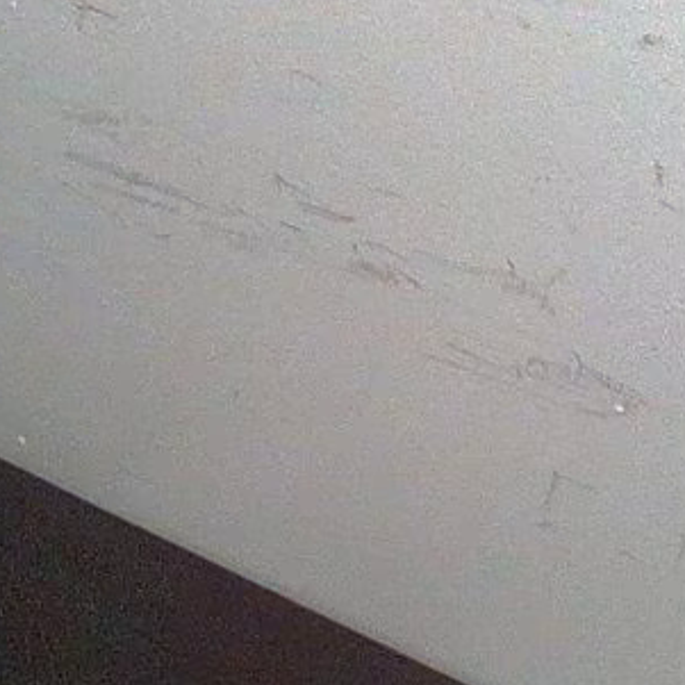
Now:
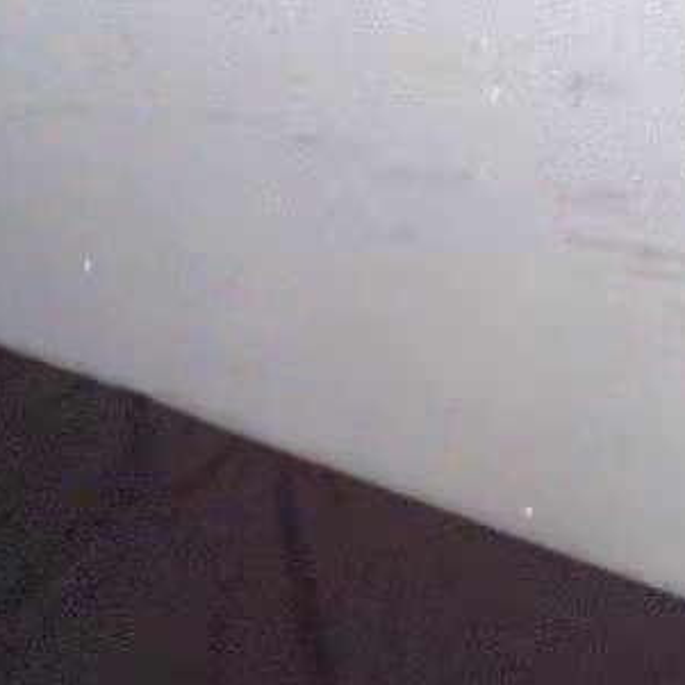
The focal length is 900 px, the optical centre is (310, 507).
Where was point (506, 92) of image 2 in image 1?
[23, 3]
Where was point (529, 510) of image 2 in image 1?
[23, 438]
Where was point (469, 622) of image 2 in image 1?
out of view
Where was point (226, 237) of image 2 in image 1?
out of view
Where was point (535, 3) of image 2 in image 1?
out of view
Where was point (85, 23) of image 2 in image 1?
out of view
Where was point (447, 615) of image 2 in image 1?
out of view
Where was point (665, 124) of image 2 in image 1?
[150, 58]
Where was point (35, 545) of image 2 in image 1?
out of view
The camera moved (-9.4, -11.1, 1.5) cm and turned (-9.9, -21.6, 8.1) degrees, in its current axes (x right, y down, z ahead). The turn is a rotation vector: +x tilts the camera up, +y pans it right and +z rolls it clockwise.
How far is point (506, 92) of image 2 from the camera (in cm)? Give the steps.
Match in image 1: (23, 3)
Lens distortion: too large to triangulate
Estimated depth ≈ 35.7 cm
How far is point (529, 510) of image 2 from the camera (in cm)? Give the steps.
Match in image 1: (23, 438)
Lens distortion: small
With the camera's turn undone = (23, 438) rotated by (9.9, 21.6, -8.1) degrees = (351, 301)
Disparity in y = 301 − 510 = -209 px
Pixels from centre = 301 − 507 = -206 px
Depth = (focal length × move down − pixels from centre × move ahead) / disparity = (900 × (-11.1) − (-206) × 1.5) / (-209) = (-9990 − (-309)) / (-209) = -9681 / (-209) = 46.3 cm
